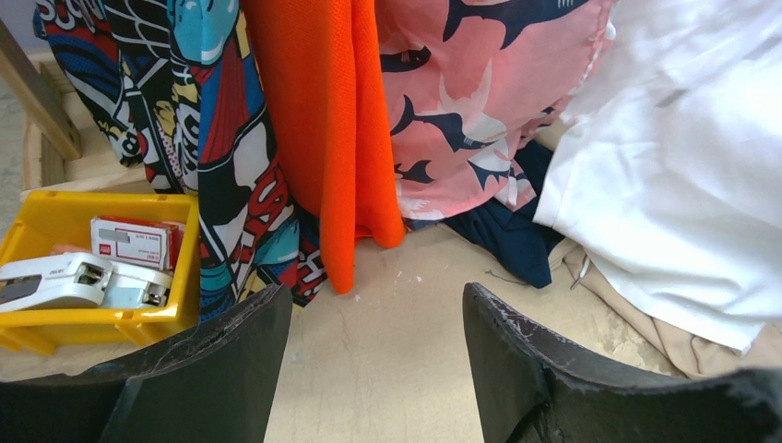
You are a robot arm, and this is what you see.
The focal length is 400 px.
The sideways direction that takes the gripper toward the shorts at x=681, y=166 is right.
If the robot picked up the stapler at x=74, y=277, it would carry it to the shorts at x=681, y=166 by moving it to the right in the frame.
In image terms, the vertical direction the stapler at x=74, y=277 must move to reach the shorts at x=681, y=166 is up.
